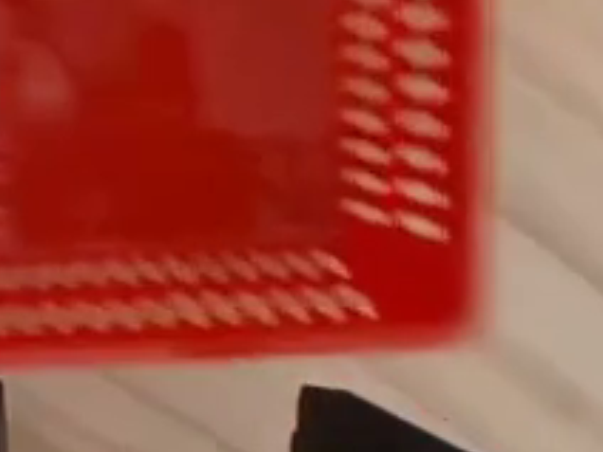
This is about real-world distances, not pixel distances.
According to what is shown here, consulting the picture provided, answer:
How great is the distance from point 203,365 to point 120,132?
0.214 ft

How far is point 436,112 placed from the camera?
0.682ft

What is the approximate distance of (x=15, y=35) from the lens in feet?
0.736

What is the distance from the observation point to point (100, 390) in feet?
0.790

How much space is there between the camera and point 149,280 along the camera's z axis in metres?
0.225

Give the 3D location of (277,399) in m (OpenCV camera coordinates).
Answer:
(-0.007, 0.046, 0.251)

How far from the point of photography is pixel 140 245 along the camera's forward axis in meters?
0.236

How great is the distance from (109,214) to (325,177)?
0.182 ft

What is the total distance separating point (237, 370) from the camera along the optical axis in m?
0.248

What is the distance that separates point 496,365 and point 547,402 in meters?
0.017

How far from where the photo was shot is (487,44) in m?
0.250

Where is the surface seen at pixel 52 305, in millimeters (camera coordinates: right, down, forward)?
(-56, 18, 203)

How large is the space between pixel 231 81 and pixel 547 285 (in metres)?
0.098

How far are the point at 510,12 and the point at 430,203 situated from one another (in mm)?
66

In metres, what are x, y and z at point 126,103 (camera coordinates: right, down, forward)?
(-0.044, -0.031, 0.232)

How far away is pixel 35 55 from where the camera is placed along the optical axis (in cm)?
22.6

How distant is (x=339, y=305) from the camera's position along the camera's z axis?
0.207 metres
